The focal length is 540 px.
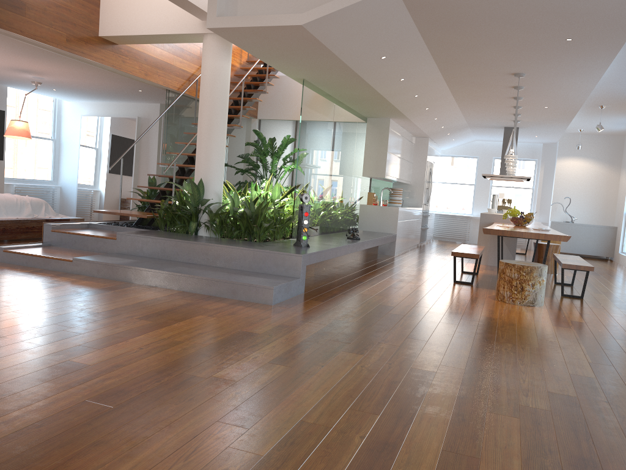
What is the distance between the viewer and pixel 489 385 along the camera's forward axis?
9.41ft

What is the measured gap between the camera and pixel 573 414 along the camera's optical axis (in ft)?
8.38

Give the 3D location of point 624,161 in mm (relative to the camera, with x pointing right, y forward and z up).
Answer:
(6653, 11579, 1560)

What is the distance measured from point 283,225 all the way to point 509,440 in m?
4.21

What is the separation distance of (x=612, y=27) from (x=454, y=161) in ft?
30.2

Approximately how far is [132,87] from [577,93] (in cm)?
642

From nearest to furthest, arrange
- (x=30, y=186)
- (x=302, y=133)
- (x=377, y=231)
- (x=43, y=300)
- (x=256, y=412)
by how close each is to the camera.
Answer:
(x=256, y=412)
(x=43, y=300)
(x=302, y=133)
(x=377, y=231)
(x=30, y=186)

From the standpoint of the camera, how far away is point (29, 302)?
3.88 meters

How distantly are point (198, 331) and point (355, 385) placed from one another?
123 centimetres

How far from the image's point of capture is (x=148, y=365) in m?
2.77

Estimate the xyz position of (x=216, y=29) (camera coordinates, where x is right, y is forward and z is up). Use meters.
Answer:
(-0.83, 4.65, 1.76)

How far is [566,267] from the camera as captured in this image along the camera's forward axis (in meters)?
5.95

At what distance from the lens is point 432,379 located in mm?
2894

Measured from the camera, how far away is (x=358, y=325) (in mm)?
3970

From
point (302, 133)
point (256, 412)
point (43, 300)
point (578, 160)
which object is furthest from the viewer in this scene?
point (578, 160)

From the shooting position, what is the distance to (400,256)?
912cm

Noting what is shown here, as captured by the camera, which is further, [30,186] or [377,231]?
[30,186]

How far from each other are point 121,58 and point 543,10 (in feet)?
16.1

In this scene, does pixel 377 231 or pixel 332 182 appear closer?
pixel 332 182

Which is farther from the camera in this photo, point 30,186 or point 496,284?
point 30,186

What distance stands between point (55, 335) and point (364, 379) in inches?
70.8

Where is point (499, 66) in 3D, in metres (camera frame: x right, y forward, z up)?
(2.11, 6.12, 1.90)

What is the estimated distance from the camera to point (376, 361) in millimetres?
3130
